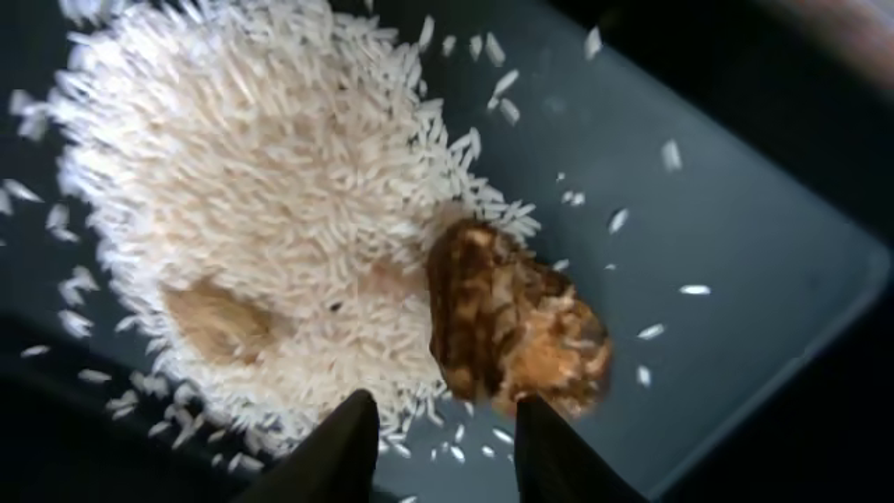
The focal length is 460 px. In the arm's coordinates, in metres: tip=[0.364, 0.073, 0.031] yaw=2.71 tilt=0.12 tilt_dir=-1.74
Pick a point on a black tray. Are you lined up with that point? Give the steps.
Black tray: pixel (756, 239)
Where the gripper would land: (449, 334)
Error right in the picture ~ 0.077 m
Error up in the picture ~ 0.030 m
Picture right, in the arm's axes = (cos(yaw), sin(yaw)) = (cos(2.71), sin(2.71)) = (-0.908, 0.418)
Picture up, in the arm's axes = (-sin(yaw), cos(yaw)) = (-0.418, -0.908)
Move = error right * picture right + error up * picture up = 0.077 * (-0.908, 0.418) + 0.030 * (-0.418, -0.908) = (-0.082, 0.005) m
Goal = tip + move = (0.364, 0.073) + (-0.082, 0.005) = (0.282, 0.078) m
Distance to move = sqrt((-0.082)**2 + 0.005**2) = 0.082 m
Lined up (within 0.02 m)? 0.082 >= 0.02, so no
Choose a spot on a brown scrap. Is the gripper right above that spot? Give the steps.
Brown scrap: pixel (510, 322)
Where the gripper would land: (449, 334)
Error right in the picture ~ 0.013 m
Error up in the picture ~ 0.019 m
Picture right, in the arm's axes = (cos(yaw), sin(yaw)) = (cos(2.71), sin(2.71)) = (-0.908, 0.418)
Picture up, in the arm's axes = (-sin(yaw), cos(yaw)) = (-0.418, -0.908)
Move = error right * picture right + error up * picture up = 0.013 * (-0.908, 0.418) + 0.019 * (-0.418, -0.908) = (-0.020, -0.012) m
Goal = tip + move = (0.364, 0.073) + (-0.020, -0.012) = (0.344, 0.061) m
Distance to move = sqrt((-0.020)**2 + (-0.012)**2) = 0.023 m
Lined up (within 0.02 m)? 0.023 >= 0.02, so no
